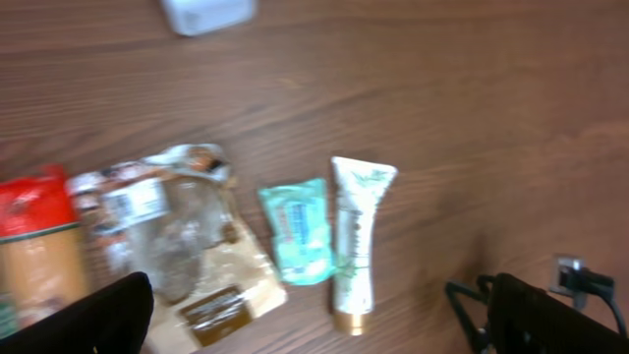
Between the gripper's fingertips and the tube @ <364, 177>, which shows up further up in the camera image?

The tube @ <364, 177>.

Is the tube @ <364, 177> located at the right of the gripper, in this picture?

Yes.

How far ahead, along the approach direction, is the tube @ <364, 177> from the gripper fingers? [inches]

Roughly 11.2 inches.

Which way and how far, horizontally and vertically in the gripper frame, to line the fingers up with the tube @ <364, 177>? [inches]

Right: 2.3 inches, down: 4.0 inches.

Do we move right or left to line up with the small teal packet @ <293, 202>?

Left.

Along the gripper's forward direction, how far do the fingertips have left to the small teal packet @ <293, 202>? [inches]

Roughly 10.2 inches.

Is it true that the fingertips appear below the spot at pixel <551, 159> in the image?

Yes.

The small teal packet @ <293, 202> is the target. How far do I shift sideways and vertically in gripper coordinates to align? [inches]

Left: 1.1 inches, down: 4.8 inches.

